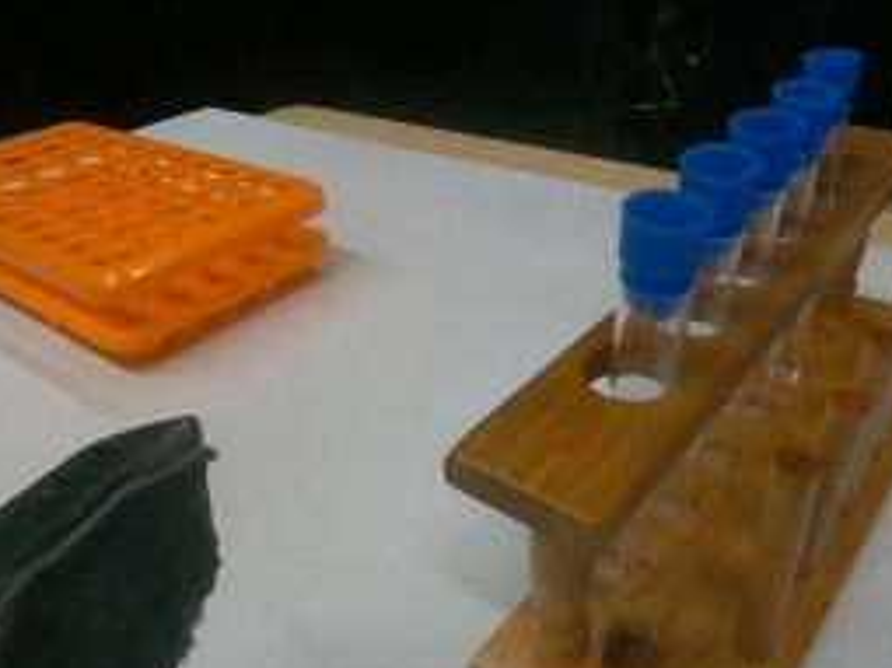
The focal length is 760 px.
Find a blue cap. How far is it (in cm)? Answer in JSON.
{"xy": [718, 169], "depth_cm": 16.0}
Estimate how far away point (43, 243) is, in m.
0.332
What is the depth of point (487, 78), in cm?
159.7
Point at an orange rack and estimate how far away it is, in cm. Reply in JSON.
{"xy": [131, 236], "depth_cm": 33.8}
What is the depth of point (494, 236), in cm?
43.2
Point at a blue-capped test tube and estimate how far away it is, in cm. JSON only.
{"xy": [666, 215], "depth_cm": 14.2}
